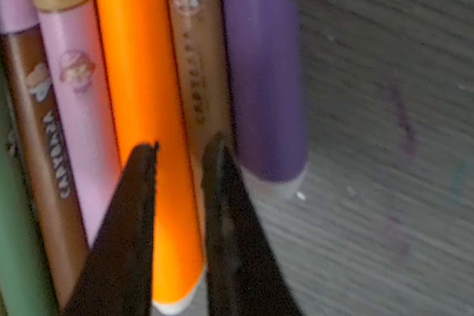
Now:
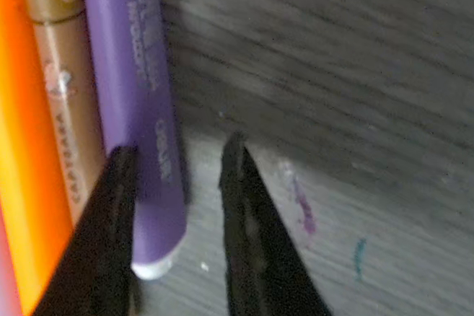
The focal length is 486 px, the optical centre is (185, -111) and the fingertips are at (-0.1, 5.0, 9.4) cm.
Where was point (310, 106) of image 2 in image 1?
[422, 29]
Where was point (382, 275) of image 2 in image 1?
out of view
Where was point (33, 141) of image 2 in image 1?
[155, 60]
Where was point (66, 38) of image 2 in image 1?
out of view
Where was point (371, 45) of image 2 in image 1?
out of view
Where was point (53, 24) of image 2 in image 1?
out of view
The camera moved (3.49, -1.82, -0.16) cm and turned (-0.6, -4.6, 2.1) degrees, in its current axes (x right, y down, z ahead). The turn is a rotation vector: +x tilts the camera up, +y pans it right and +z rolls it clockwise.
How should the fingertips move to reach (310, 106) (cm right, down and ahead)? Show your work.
Same point in image 1: (422, 29)
Lens distortion: small
Without the rotation = (422, 29) rotated by (0.6, 4.6, -2.1) degrees = (477, 20)
Disparity in x = 477 - 310 = 167 px
Pixels from centre = 477 - 185 = 292 px
Depth = (focal length * move right - pixels from centre * move ahead) / disparity = (486 * 3.49 - 292 * (-0.16)) / 167 = (1696.14 - (-46.72)) / 167 = 1742.86 / 167 = 10.4 cm
Right of the camera ≈ 2.7 cm
Down from the camera ≈ 4.4 cm
From the fingertips = (right, down, depth) - fingertips = (2.7, 4.4, 10.4) - (-0.1, 5.0, 9.4) = (2.8, -0.6, 1.0) cm
Between the fingers? maybe
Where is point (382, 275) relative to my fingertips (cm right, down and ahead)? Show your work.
Same point in image 1: out of view, so can't triangulate
Depth by eye ≈ 10.7 cm
Right of the camera ≈ 4.4 cm
Down from the camera ≈ 8.0 cm
From the fingertips = (right, down, depth) - fingertips = (4.4, 8.0, 10.7) - (-0.1, 5.0, 9.4) = (4.5, 3.0, 1.3) cm
Between the fingers? no
